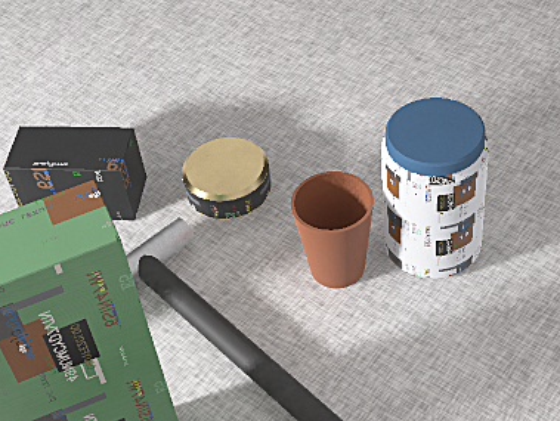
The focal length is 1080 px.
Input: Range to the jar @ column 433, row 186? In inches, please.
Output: The photo places the jar @ column 433, row 186 at a depth of 34.7 in.
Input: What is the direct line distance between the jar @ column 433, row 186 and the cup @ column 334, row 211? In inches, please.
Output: The straight-line distance between the jar @ column 433, row 186 and the cup @ column 334, row 211 is 4.9 in.
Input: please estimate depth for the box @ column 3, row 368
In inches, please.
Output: Judging by eye, the box @ column 3, row 368 is 27.6 in from the camera.
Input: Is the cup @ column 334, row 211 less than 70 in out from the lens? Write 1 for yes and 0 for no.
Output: 1
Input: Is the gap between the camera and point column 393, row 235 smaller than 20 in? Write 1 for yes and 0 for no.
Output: 0
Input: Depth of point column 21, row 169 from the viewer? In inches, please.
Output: From the lens, point column 21, row 169 is about 40.2 in away.
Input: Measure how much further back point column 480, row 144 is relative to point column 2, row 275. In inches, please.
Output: Compared with point column 2, row 275, point column 480, row 144 is farther from the lens by 9.0 in.
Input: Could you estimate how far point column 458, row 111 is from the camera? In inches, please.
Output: From the lens, point column 458, row 111 is about 35.6 in away.
